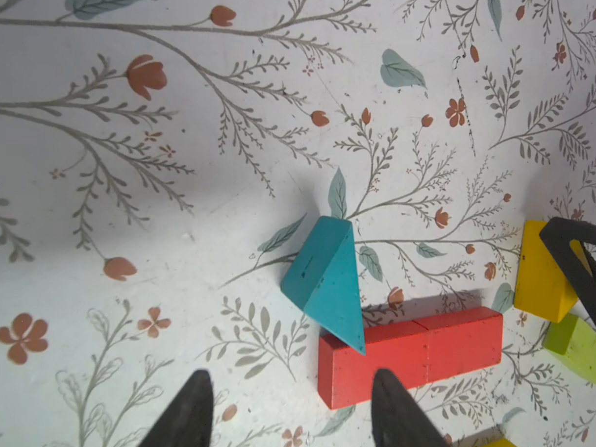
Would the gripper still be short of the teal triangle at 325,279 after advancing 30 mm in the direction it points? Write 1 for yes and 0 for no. 1
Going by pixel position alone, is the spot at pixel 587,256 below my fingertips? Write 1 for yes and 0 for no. 0
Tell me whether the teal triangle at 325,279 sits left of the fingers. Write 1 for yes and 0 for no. 0
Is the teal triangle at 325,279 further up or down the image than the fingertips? up
